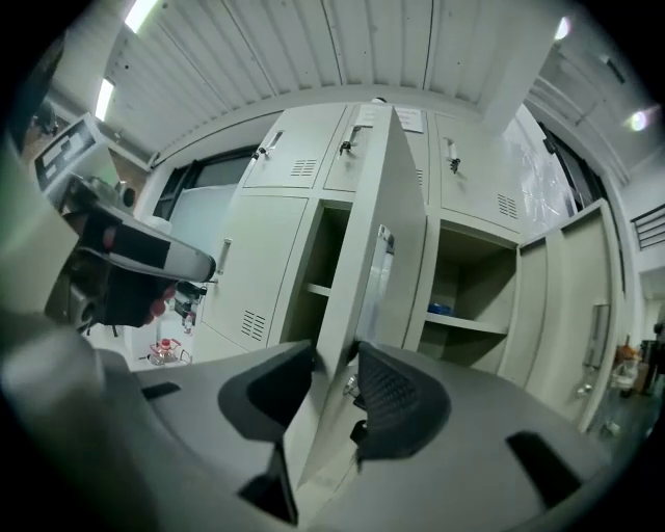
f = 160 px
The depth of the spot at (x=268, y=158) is 449 mm.
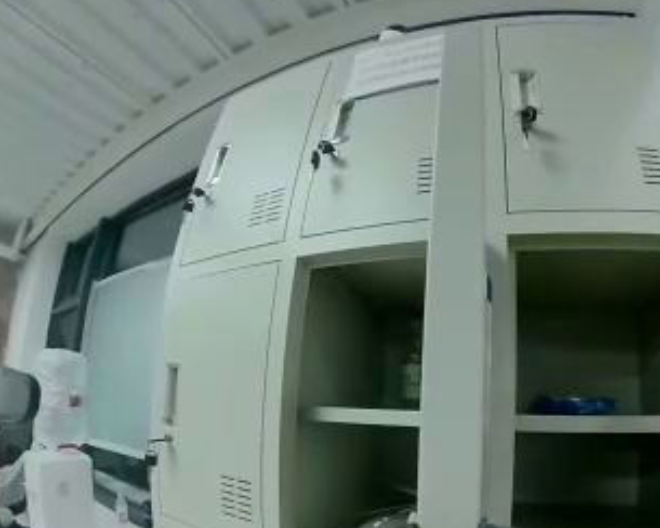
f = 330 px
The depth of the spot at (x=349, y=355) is 612 mm.
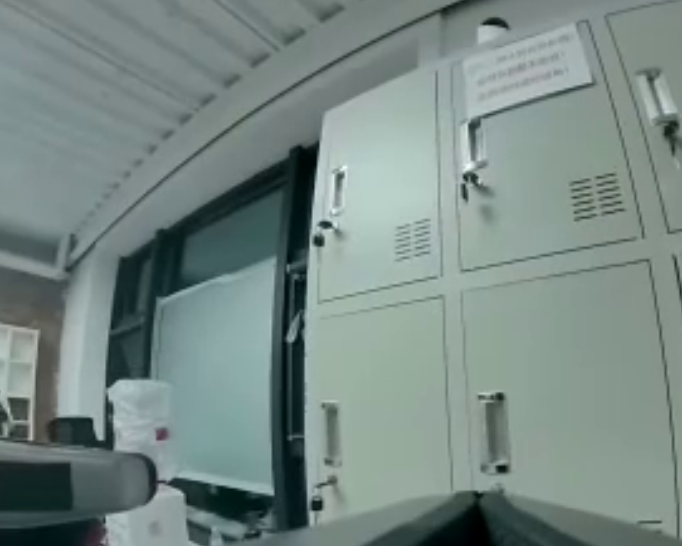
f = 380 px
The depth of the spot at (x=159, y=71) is 2144 mm.
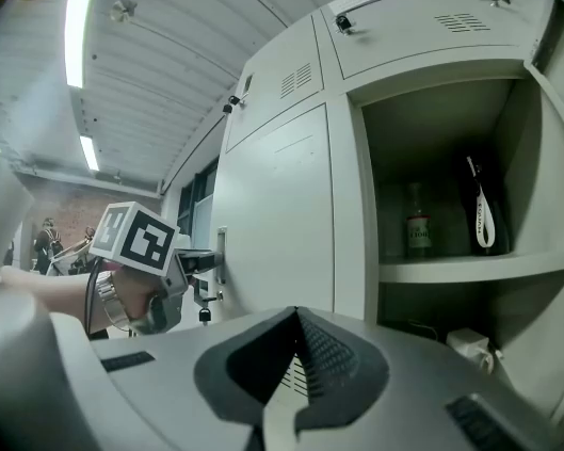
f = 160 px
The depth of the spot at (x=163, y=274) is 167 mm.
